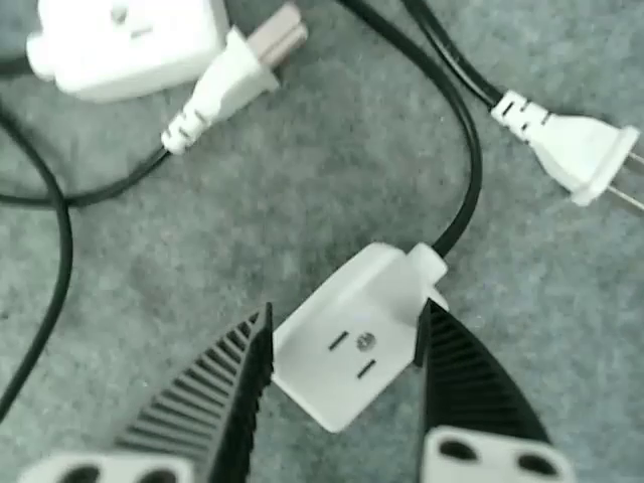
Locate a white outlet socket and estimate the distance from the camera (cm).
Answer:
(353,347), 12.0 cm

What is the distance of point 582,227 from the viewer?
0.138 m

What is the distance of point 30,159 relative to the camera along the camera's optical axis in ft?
0.458

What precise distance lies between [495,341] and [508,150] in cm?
5.8

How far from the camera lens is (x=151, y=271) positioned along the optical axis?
14.3 centimetres

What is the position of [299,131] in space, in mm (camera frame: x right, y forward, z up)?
(-6, 139, 34)

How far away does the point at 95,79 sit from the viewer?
5.02 inches

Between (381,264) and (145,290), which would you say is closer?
(381,264)

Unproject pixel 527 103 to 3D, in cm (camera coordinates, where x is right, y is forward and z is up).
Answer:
(6.1, 13.4, 4.1)

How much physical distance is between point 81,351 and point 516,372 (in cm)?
13.7

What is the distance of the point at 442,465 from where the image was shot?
0.229ft

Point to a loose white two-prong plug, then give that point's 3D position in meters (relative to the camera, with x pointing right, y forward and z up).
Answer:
(580,151), at (0.074, 0.131, 0.026)

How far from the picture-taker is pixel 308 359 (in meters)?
0.119

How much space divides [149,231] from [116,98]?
4.1 centimetres

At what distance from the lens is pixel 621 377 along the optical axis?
14.0cm

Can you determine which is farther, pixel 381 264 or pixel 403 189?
pixel 403 189

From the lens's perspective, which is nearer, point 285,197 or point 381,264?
point 381,264

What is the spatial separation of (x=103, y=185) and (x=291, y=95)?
0.212ft

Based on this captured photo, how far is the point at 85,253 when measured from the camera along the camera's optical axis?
0.469ft
